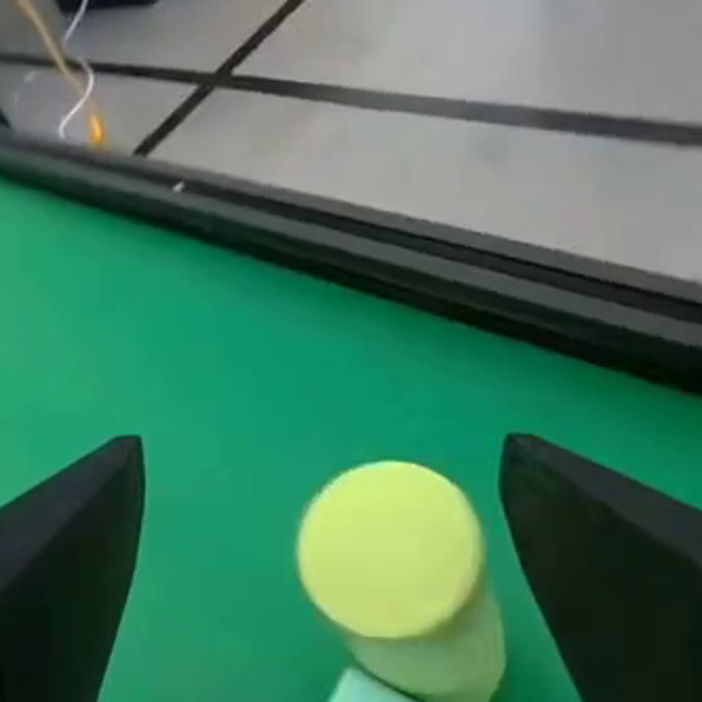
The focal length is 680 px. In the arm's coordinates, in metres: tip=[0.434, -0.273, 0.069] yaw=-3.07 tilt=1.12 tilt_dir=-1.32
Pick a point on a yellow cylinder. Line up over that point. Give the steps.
Yellow cylinder: at (391, 563)
Going straight down, the gripper lands at: (340, 499)
Offset right in the picture: about 0.007 m
Offset up in the picture: about -0.012 m
Picture right, in the arm's axes = (cos(yaw), sin(yaw)) = (cos(-3.07), sin(-3.07)) = (-0.997, -0.072)
Picture up, in the arm's axes = (-sin(yaw), cos(yaw)) = (0.072, -0.997)
Move = offset right * picture right + offset up * picture up = 0.007 * (-0.997, -0.072) + (-0.012) * (0.072, -0.997) = (-0.008, 0.011) m
Target = tip + move = (0.434, -0.273) + (-0.008, 0.011) = (0.426, -0.262) m
Length of the move = sqrt((-0.008)^2 + 0.011^2) = 0.014 m
Lined up before moving (within 0.02 m)? 0.014 < 0.02, so yes
